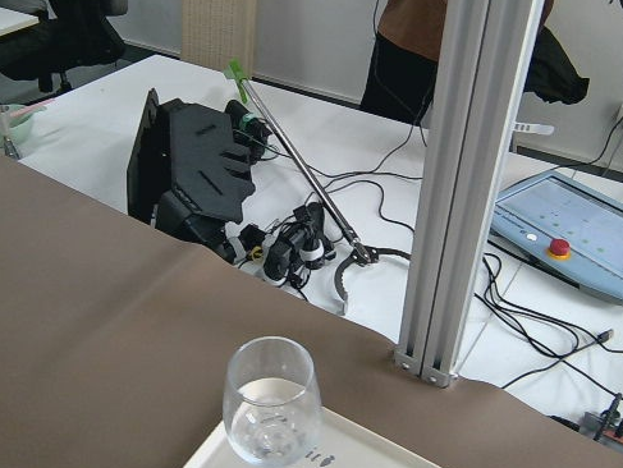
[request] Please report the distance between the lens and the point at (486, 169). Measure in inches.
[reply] approx. 19.4 inches
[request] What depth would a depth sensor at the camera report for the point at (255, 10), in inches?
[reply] approx. 105.2 inches
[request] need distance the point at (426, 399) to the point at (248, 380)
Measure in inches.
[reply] approx. 10.7 inches
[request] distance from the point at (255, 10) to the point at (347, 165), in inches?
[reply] approx. 68.1 inches
